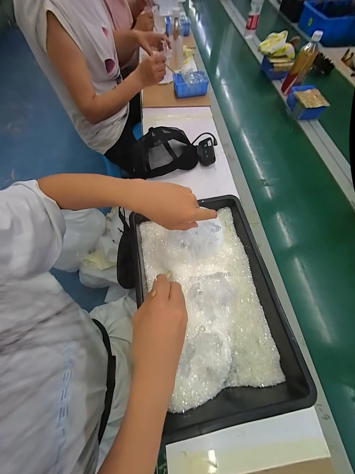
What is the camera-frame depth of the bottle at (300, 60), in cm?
68.3
